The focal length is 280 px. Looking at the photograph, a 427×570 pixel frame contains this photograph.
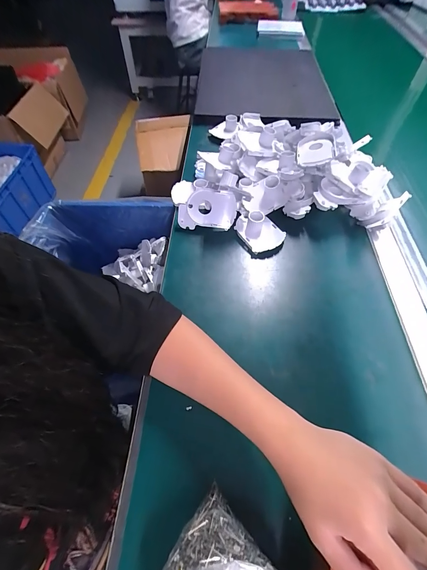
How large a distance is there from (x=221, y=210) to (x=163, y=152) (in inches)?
32.10

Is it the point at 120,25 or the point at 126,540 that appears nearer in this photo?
the point at 126,540

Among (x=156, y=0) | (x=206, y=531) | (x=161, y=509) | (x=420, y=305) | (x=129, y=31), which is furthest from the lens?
(x=129, y=31)

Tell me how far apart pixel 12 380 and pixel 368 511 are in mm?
247

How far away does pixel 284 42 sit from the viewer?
93.4cm

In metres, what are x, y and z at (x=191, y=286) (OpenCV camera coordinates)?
(-0.035, 0.002, 0.428)

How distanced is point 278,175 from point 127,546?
51.2 cm

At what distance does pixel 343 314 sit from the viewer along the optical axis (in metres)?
0.391

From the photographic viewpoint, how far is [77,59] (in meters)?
2.023

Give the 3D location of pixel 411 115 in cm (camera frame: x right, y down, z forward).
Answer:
(75.8, -64.7, 105.5)

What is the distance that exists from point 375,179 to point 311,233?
13.9 centimetres

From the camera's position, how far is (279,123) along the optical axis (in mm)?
582

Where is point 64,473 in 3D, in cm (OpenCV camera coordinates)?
(-10.4, 13.1, 19.3)

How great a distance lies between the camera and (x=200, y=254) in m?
0.466

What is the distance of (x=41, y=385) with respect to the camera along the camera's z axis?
0.187m

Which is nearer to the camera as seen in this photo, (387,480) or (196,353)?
(387,480)

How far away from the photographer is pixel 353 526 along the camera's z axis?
0.604 ft

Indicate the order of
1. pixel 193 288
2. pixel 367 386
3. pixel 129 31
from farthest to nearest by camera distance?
pixel 129 31
pixel 193 288
pixel 367 386

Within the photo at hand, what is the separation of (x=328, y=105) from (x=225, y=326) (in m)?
0.794

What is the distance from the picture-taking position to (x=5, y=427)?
17.0 centimetres

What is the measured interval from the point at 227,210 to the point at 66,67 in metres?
1.751

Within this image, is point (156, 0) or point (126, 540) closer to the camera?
point (126, 540)

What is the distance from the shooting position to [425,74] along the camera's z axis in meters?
0.921
